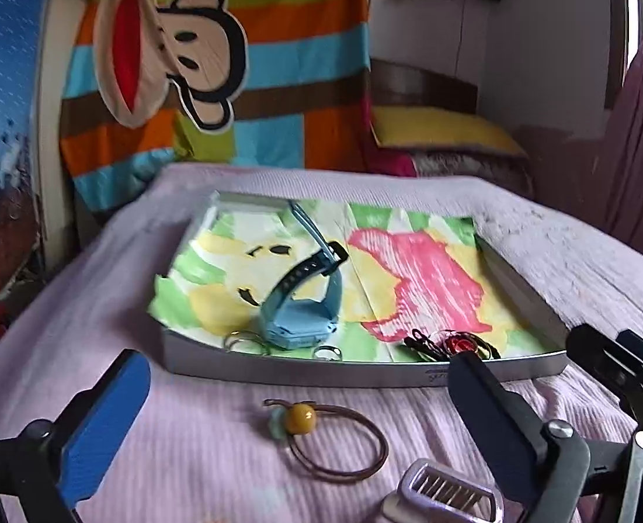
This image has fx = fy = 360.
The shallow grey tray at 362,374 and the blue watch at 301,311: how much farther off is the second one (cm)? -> 4.6 centimeters
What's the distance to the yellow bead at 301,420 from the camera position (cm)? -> 18.7 centimeters
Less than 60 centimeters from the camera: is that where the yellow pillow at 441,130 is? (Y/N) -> N
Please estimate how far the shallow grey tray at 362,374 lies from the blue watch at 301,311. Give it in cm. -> 7.1 centimeters
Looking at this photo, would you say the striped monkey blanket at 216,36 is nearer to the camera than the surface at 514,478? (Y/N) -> N
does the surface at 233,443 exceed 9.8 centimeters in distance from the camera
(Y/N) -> Y
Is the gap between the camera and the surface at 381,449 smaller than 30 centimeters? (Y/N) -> Y
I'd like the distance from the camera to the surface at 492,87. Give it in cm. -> 162.3 centimeters
